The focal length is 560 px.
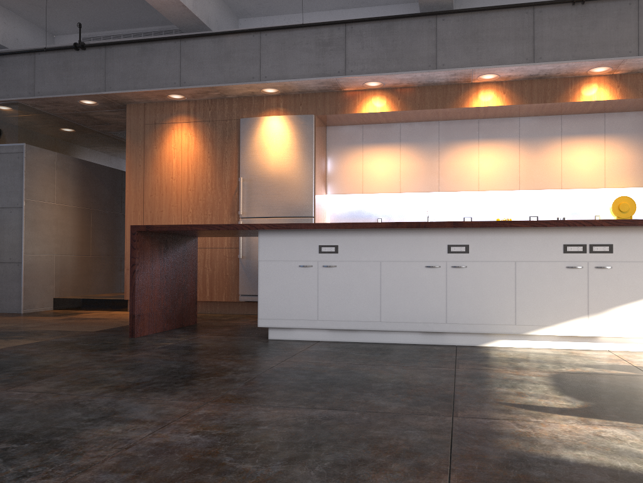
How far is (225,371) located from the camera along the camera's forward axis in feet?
10.8

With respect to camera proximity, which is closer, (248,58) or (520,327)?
(520,327)

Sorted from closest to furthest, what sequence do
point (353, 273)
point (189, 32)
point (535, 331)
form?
point (535, 331), point (353, 273), point (189, 32)

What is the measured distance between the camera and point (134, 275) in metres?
4.75

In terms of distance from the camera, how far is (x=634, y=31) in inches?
220

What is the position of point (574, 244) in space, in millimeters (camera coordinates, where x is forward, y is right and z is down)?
(4142, 1706, -65)

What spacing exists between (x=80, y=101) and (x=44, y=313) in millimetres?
2738

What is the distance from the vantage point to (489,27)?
5.88 metres

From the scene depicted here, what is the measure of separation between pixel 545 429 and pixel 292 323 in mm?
2719

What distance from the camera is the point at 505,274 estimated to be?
4242 millimetres

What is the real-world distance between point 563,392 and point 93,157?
8025 mm

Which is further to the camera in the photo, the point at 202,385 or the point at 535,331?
the point at 535,331

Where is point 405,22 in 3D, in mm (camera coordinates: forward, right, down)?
(6066, 654, -2513)

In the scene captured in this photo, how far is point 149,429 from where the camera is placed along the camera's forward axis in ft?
7.01

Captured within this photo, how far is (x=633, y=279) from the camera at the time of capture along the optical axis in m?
4.06

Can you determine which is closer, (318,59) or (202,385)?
(202,385)

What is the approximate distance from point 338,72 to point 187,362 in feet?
12.8

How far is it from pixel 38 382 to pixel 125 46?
5078 mm

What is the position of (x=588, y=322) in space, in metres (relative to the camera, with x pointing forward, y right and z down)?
(4.12, 1.80, 0.51)

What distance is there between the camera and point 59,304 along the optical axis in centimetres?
751

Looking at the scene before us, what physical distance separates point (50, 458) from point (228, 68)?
5.47 m

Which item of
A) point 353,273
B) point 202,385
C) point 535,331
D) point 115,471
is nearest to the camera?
point 115,471

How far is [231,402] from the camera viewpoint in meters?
2.56
